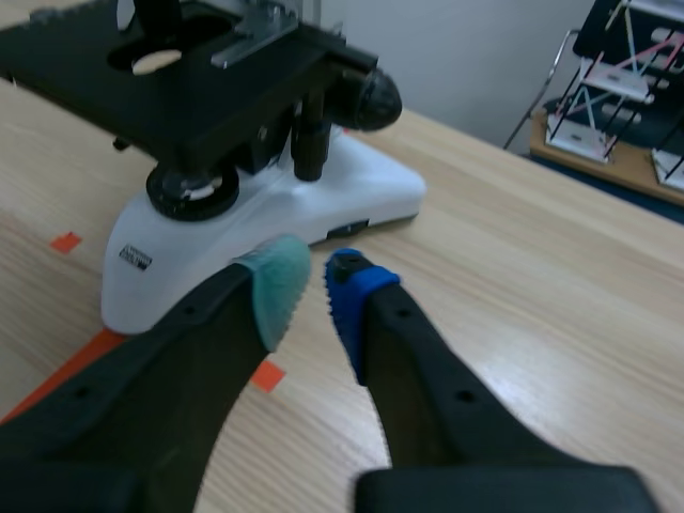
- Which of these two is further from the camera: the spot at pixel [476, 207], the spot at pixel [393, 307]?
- The spot at pixel [476, 207].
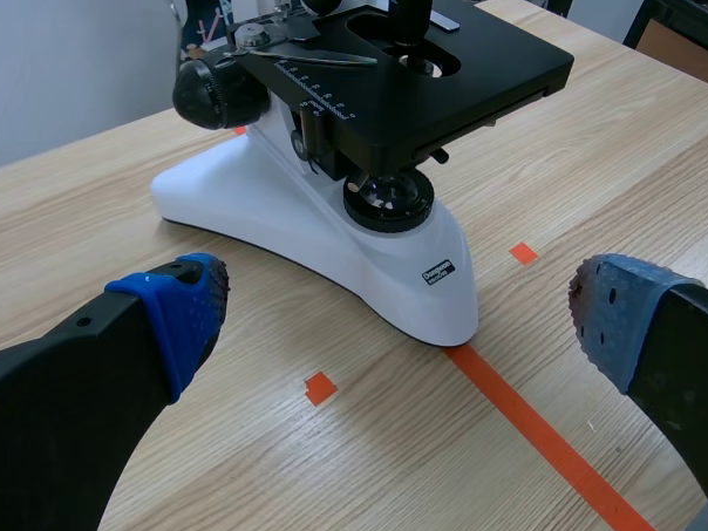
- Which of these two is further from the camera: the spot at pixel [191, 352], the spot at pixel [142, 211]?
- The spot at pixel [142, 211].
